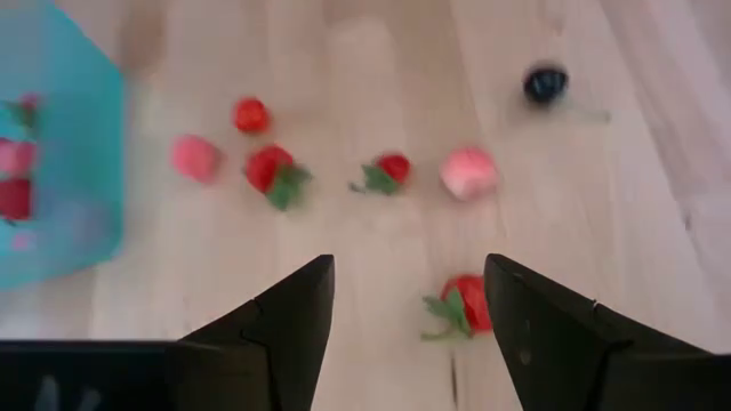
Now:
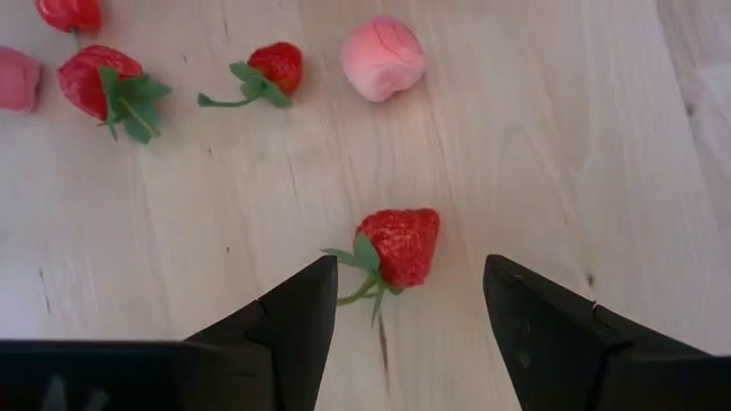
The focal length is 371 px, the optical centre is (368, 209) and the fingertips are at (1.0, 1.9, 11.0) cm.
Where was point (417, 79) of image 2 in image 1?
[491, 188]
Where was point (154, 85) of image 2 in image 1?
[303, 172]
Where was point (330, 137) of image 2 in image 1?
[422, 220]
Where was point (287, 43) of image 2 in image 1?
[402, 155]
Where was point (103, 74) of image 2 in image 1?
[277, 164]
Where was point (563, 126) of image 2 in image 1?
[594, 225]
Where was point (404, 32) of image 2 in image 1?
[486, 157]
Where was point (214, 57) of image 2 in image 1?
[344, 158]
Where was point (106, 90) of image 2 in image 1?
[275, 174]
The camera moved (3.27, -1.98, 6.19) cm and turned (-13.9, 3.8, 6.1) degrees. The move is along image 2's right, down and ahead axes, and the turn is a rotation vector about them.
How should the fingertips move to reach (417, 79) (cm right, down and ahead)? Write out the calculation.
Match in image 1: (491, 188)
Lens distortion: small
With the camera's turn undone = (491, 188) rotated by (13.9, -3.8, -6.1) degrees = (462, 84)
Parallax in x = 462 - 417 = 45 px
Pixels from centre = 462 - 368 = 94 px
Depth = (focal length * move right - pixels from centre * move ahead) / parallax = (371 * 3.27 - 94 * 6.19) / 45 = (1213.17 - 581.86) / 45 = 631.31 / 45 = 14.0 cm
Right of the camera = (x - centre x) * depth / focal length = (417 - 368) * 14.0 / 371 = 1.8 cm
Down from the camera = (y - centre y) * depth / focal length = (79 - 209) * 14.0 / 371 = -4.9 cm
From the fingertips = (right, down, depth) - fingertips = (1.8, -4.9, 14.0) - (1.0, 1.9, 11.0) = (0.8, -6.8, 3.0) cm
Between the fingers? no
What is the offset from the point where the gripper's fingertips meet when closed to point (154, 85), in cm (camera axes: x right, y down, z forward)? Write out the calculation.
Match in image 1: (303, 172)
Lens distortion: small
With the camera's turn undone = (303, 172) rotated by (13.9, -3.8, -6.1) degrees = (264, 85)
Parallax in x = 264 - 154 = 110 px
Pixels from centre = 264 - 368 = -104 px
Depth = (focal length * move right - pixels from centre * move ahead) / parallax = (371 * 3.27 - (-104) * 6.19) / 110 = (1213.17 - (-643.76)) / 110 = 1856.93 / 110 = 16.9 cm
Right of the camera = (x - centre x) * depth / focal length = (154 - 368) * 16.9 / 371 = -9.7 cm
Down from the camera = (y - centre y) * depth / focal length = (85 - 209) * 16.9 / 371 = -5.6 cm
From the fingertips = (right, down, depth) - fingertips = (-9.7, -5.6, 16.9) - (1.0, 1.9, 11.0) = (-10.7, -7.5, 5.9) cm
Between the fingers? no
